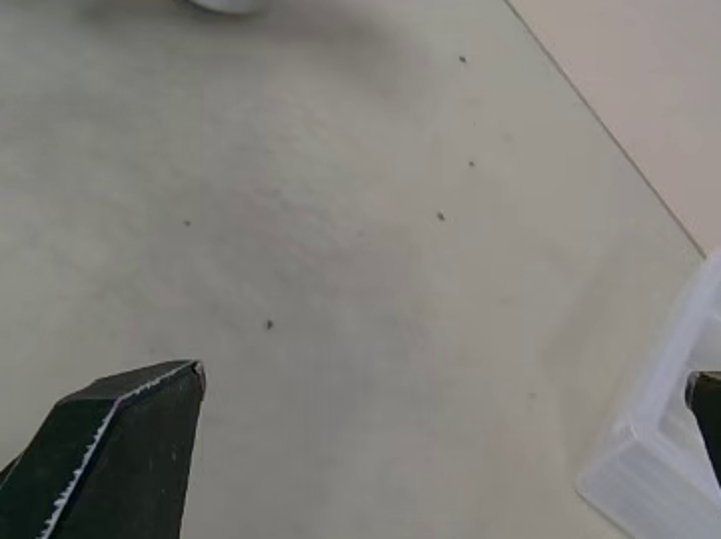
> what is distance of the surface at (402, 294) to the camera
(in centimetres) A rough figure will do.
28 centimetres.
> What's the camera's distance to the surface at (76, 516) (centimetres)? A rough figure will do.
6 centimetres.
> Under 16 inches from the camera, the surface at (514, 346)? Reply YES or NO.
YES.
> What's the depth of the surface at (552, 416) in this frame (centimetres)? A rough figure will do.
27 centimetres.
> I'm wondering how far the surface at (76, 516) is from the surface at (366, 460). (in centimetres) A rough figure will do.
17 centimetres.
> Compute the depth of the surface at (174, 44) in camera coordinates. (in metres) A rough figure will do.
0.31 metres.
